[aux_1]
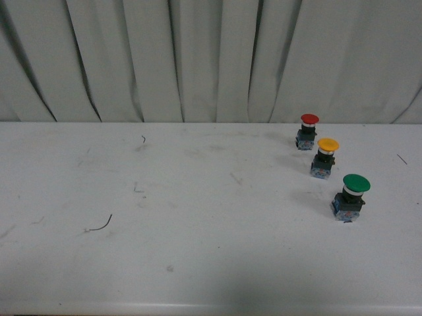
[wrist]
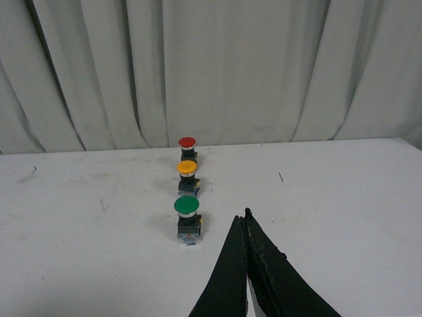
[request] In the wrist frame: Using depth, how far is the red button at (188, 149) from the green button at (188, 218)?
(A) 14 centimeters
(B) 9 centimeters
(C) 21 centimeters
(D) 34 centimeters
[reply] (C)
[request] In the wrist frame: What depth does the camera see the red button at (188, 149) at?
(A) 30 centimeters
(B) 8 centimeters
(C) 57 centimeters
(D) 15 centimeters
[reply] (C)
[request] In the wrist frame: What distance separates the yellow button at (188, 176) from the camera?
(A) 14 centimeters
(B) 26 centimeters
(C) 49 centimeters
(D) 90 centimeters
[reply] (C)
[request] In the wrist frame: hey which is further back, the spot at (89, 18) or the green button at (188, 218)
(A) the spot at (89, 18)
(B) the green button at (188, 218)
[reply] (A)
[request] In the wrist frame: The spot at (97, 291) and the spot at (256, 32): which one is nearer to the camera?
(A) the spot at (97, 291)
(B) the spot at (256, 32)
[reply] (A)
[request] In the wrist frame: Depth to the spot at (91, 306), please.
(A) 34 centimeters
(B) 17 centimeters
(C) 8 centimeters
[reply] (A)
